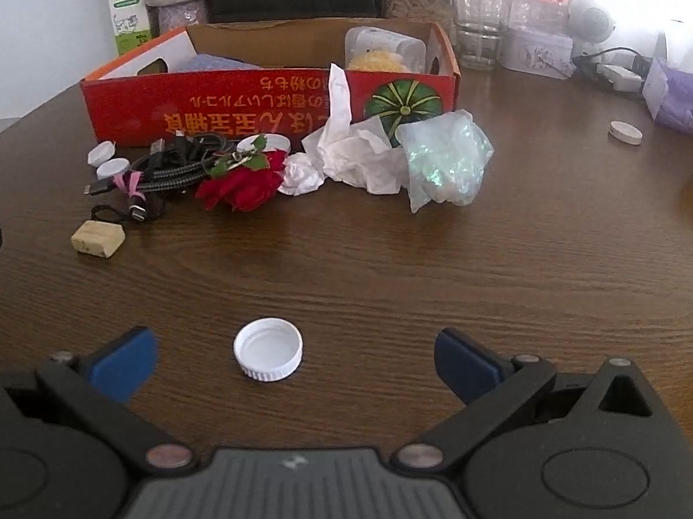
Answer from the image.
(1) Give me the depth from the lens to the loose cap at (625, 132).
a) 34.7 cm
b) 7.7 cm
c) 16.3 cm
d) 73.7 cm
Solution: a) 34.7 cm
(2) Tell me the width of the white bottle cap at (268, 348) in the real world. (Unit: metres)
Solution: 0.031 m
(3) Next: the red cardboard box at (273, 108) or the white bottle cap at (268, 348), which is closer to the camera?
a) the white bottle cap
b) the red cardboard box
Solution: a) the white bottle cap
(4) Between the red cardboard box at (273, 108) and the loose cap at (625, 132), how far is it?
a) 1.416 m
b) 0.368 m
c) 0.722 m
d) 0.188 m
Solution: b) 0.368 m
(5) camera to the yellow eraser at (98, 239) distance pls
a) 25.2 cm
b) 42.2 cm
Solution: a) 25.2 cm
